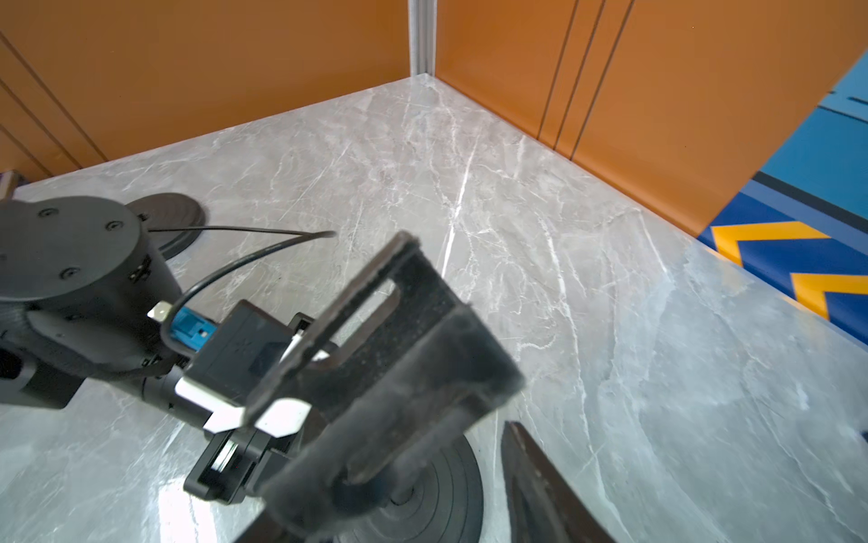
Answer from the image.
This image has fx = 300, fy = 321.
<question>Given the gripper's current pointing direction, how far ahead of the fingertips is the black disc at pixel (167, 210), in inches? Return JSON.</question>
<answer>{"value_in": 11.6}</answer>
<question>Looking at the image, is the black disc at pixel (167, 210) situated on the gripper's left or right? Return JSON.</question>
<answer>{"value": "left"}</answer>
